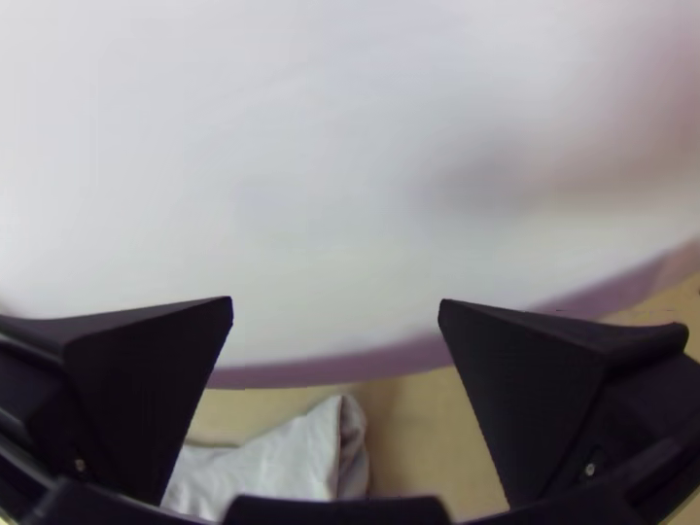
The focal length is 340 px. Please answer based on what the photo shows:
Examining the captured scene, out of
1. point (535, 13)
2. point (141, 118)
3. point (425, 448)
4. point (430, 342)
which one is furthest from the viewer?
point (430, 342)

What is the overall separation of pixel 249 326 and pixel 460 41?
0.811ft

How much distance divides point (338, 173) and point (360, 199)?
2.0 cm

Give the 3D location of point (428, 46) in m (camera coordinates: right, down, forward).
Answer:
(0.038, -0.100, 0.130)

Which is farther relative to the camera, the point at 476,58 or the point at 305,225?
the point at 305,225

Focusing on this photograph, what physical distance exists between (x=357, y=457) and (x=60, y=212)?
30.5cm

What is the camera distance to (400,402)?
0.798ft

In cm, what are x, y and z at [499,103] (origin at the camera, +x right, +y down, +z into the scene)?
(7.7, -7.8, 14.3)

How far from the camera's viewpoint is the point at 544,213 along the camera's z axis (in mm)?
181

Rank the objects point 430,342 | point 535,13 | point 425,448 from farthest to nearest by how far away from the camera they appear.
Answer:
point 430,342
point 425,448
point 535,13

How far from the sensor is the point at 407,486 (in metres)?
0.201

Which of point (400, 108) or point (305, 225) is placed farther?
point (305, 225)

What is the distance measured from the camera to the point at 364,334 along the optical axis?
265 mm

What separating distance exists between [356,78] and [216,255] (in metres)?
0.143

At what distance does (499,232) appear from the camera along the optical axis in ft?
0.636

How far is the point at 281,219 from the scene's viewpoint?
0.192m

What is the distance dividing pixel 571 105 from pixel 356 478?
28.3 centimetres

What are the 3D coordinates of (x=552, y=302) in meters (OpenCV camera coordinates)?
(0.171, 0.039, 0.244)

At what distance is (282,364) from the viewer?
0.300m

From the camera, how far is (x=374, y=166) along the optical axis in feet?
0.557

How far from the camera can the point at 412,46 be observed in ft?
0.429

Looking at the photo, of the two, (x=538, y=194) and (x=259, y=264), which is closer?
(x=538, y=194)

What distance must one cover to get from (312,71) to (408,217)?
9.6 centimetres
